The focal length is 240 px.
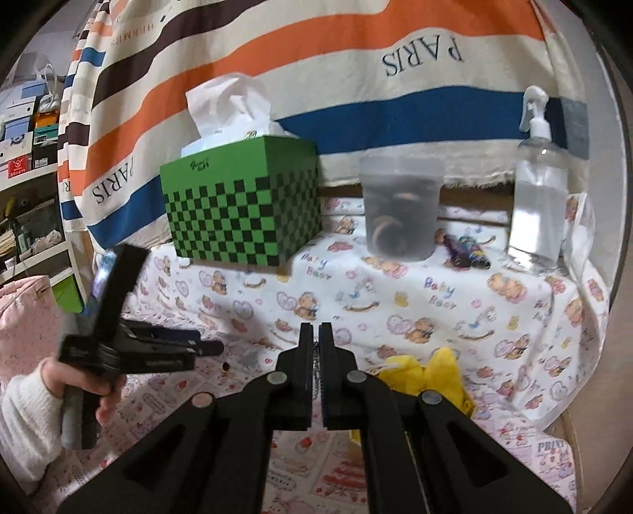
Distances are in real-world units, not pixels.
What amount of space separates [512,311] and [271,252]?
0.849 feet

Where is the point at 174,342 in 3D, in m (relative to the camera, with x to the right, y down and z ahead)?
(-0.132, 0.072, 0.192)

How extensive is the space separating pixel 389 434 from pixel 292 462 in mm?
185

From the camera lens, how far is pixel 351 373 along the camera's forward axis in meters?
0.080

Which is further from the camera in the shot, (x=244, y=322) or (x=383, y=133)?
(x=244, y=322)

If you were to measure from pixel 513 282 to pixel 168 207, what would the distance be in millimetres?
412

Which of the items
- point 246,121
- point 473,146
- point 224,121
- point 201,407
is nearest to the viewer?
point 201,407

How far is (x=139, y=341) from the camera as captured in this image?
161 mm

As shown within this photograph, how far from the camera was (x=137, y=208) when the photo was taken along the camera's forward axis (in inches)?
12.86

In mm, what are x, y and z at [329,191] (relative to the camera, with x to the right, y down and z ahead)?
(21, -107, 335)

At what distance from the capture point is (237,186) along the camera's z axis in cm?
22.4

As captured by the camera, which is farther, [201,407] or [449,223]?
[449,223]

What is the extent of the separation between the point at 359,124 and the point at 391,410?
309 millimetres

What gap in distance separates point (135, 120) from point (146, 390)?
421mm

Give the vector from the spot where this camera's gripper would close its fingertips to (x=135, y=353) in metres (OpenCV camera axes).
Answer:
(-0.136, 0.029, 0.008)

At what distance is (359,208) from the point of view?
0.323 metres

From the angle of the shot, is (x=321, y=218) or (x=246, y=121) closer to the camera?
(x=246, y=121)

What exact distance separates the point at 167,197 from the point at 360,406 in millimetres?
319

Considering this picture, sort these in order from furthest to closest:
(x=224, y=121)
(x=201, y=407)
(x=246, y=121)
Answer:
(x=224, y=121), (x=246, y=121), (x=201, y=407)

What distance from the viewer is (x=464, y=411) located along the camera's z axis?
6.42 inches

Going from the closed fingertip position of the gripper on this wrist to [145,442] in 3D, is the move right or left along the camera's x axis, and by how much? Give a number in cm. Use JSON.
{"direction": "left", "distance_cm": 4.8}

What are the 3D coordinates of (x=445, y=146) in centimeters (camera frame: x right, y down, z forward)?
(14.9, -13.7, 22.2)

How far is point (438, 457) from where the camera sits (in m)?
0.042

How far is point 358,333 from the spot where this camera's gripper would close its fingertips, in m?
0.151

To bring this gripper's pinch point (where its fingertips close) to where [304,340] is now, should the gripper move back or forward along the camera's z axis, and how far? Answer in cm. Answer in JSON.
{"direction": "back", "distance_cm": 2.3}

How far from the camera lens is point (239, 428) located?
0.175 feet

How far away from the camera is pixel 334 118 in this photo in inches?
10.72
